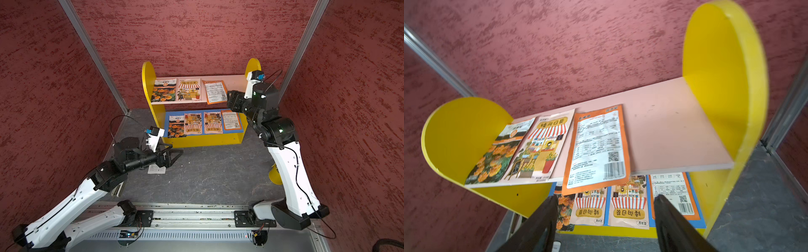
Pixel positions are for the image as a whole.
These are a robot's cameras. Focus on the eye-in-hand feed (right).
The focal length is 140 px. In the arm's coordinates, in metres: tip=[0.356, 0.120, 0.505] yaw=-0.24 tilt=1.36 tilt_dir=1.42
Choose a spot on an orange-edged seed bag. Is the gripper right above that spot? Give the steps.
Orange-edged seed bag: at (598, 148)
Spot straight below the gripper: (633, 240)
Offset right in the image ≈ -0.041 m
Offset up in the image ≈ 0.121 m
Image right, in the arm's axes = (cos(yaw), sin(yaw)) = (cos(-0.24), sin(-0.24)) = (0.971, -0.238)
Image up, in the arm's axes = (-sin(yaw), cos(yaw)) = (0.238, 0.971)
Move = offset right × image right + offset up × image up = -0.041 × (0.971, -0.238) + 0.121 × (0.238, 0.971) = (-0.011, 0.127) m
New position = tip + move = (0.356, 0.120) + (-0.011, 0.127) = (0.345, 0.247) m
Length of the move = √((-0.011)² + 0.127²) = 0.127 m
Lined up (within 0.02 m)? 0.127 ≥ 0.02, so no
